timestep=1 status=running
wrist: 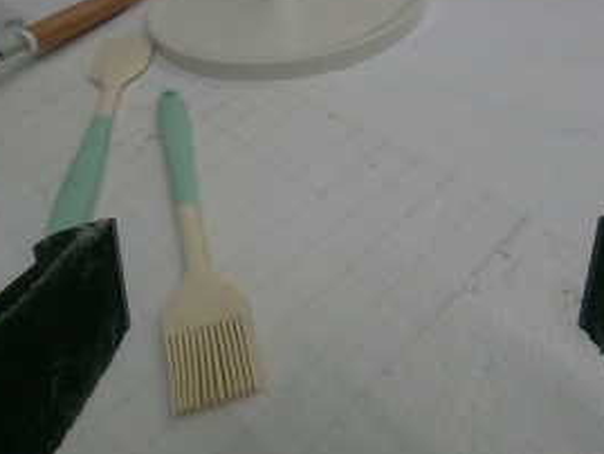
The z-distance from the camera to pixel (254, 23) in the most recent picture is 33.3 centimetres.
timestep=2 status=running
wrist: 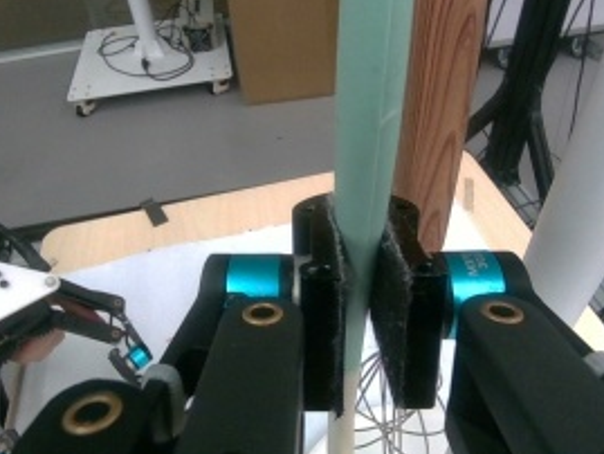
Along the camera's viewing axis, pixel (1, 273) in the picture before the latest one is 21.9 centimetres out.
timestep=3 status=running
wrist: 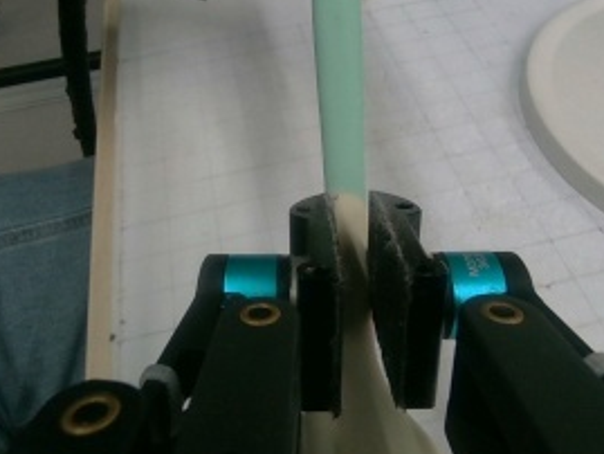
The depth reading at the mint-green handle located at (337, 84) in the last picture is 11.2 centimetres.
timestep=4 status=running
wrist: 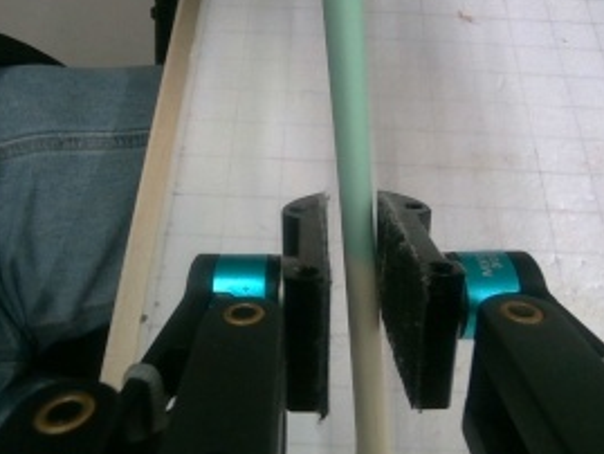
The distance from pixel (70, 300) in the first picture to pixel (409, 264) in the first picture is 14.8 centimetres.
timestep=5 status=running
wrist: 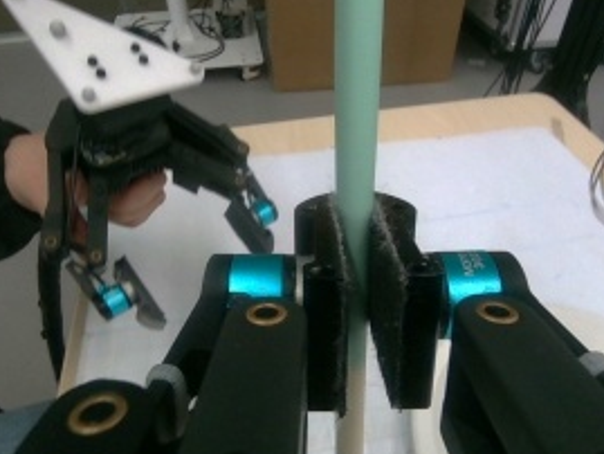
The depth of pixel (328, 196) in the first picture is 22.9 centimetres.
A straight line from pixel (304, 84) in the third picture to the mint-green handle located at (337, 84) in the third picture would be 18.1 centimetres long.
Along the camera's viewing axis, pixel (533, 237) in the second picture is 12.3 centimetres out.
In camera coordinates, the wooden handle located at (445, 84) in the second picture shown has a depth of 10.1 centimetres.
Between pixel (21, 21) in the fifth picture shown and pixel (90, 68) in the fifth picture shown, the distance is 3.7 centimetres.
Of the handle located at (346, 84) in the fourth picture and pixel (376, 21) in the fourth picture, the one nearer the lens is the handle located at (346, 84) in the fourth picture.
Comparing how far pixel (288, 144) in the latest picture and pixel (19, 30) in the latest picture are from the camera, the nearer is pixel (288, 144) in the latest picture.
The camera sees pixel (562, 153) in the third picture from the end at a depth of 22.9 centimetres.
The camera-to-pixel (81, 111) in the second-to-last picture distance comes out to 29.9 centimetres.
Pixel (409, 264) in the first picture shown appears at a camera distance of 19.9 centimetres.
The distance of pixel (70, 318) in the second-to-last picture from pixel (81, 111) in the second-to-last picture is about 13.6 centimetres.
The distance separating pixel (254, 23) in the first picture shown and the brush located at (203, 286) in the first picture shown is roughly 21.4 centimetres.
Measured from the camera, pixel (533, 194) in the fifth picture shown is 48.9 centimetres away.
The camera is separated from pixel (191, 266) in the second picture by 56.5 centimetres.
